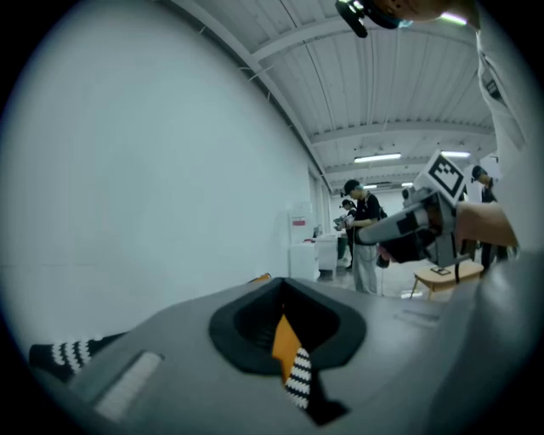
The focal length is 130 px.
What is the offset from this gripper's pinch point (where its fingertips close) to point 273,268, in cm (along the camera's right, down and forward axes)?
(-5.1, 60.6, 143.7)

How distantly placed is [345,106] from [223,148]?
2434mm

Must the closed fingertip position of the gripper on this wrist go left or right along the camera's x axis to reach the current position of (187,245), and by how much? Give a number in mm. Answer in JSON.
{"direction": "left", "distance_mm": 586}

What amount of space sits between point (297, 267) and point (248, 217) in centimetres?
103.4

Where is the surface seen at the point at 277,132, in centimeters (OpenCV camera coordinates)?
(1.3, -137.8, 190.9)

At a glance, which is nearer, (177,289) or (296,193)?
(177,289)

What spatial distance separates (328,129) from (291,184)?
173.6 centimetres

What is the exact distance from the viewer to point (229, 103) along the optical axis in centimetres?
103.7

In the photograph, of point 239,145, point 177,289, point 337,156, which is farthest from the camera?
point 337,156

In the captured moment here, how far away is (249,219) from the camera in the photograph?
1.260 m

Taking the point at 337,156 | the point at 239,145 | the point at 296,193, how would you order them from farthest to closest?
the point at 337,156 > the point at 296,193 > the point at 239,145

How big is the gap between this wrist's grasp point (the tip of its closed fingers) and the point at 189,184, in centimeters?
92.0

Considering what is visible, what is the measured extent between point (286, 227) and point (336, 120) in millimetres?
2482

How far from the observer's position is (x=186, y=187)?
29.10 inches

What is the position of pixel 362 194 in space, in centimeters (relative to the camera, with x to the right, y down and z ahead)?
(113.3, -28.8, 150.2)

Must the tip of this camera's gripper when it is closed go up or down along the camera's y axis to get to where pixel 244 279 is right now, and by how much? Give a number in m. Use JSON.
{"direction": "down", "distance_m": 0.551}

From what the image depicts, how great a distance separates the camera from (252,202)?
1.312m

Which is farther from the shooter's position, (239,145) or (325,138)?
(325,138)

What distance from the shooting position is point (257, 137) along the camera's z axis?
145.2 centimetres

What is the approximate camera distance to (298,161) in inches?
103.03

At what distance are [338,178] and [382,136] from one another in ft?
8.253

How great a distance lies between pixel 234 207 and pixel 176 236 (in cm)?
53.5

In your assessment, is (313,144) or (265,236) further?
(313,144)

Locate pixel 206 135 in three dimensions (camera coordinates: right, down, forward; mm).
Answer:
(-563, -650, 861)

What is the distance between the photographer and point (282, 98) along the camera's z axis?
155.6 cm

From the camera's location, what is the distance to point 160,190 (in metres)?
0.591

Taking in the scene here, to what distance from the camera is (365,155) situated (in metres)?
3.382
